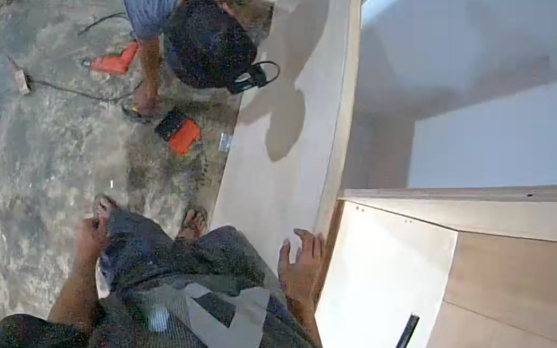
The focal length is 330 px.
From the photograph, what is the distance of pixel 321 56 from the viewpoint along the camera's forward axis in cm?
84.3

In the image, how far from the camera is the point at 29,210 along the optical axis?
1.127 metres

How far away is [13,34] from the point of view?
43.69 inches

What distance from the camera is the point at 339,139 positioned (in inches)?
26.88

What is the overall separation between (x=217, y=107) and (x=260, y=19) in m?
0.517

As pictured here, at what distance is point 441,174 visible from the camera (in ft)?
4.531

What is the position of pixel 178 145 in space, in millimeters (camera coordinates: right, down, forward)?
(-429, -124, 1359)

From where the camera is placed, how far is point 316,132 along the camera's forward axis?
76.7 centimetres

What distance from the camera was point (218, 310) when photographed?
33.8cm

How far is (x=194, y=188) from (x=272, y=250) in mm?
715

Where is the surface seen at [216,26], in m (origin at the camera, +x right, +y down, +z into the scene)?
(-0.124, -0.335, 0.681)

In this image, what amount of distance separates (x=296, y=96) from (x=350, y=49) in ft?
0.862

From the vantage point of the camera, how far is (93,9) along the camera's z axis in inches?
49.69

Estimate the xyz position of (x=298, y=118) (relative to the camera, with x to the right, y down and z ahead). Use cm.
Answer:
(5.9, -14.8, 88.4)

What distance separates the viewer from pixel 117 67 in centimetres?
128.5
